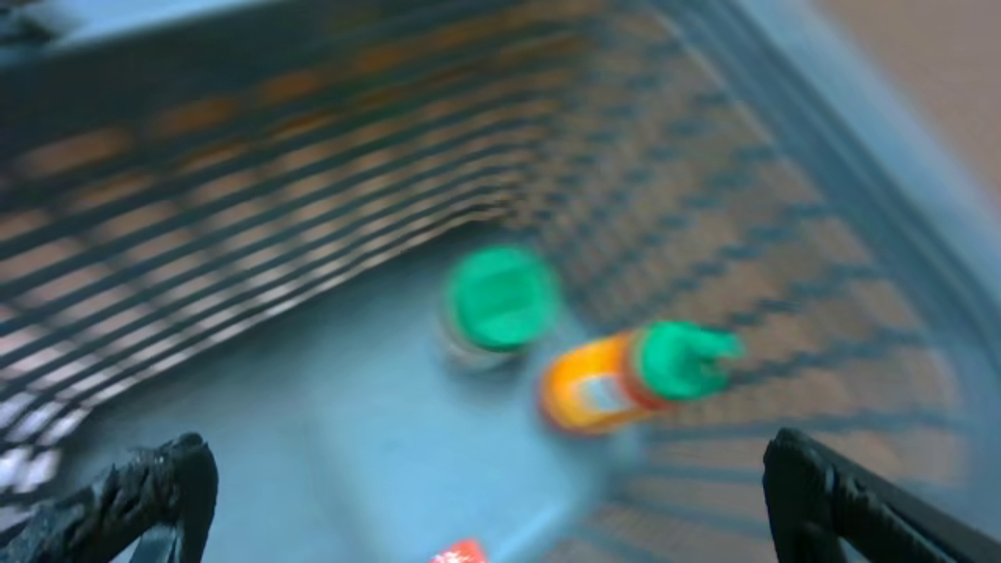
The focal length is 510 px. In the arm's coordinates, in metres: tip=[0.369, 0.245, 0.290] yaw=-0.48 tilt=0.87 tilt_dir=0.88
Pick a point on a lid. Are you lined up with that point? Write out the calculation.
Lid: pixel (502, 283)
Spot straight below the gripper: (398, 481)
Error right in the picture ≈ 0.049 m
Error up in the picture ≈ 0.114 m
Picture right, in the arm's axes = (cos(yaw), sin(yaw)) = (cos(-0.48), sin(-0.48)) = (0.887, -0.462)
Picture up, in the arm's axes = (-sin(yaw), cos(yaw)) = (0.462, 0.887)
Move = error right * picture right + error up * picture up = 0.049 * (0.887, -0.462) + 0.114 * (0.462, 0.887) = (0.096, 0.078) m
Target = tip + move = (0.369, 0.245) + (0.096, 0.078) = (0.465, 0.323) m
Length of the move = sqrt(0.096^2 + 0.078^2) = 0.124 m
Lined up (within 0.02 m)? 0.124 >= 0.02, so no
